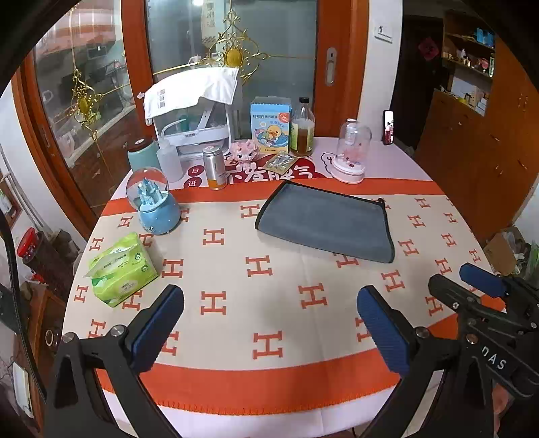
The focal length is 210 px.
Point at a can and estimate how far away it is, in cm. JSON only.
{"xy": [215, 167], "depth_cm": 49.0}
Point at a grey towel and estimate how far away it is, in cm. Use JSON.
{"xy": [327, 222], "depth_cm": 44.4}
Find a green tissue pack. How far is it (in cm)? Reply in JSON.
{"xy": [121, 270], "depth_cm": 30.6}
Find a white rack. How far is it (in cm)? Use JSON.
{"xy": [192, 118], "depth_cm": 55.9}
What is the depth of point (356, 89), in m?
0.621
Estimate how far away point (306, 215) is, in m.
0.457
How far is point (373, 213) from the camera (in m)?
0.462
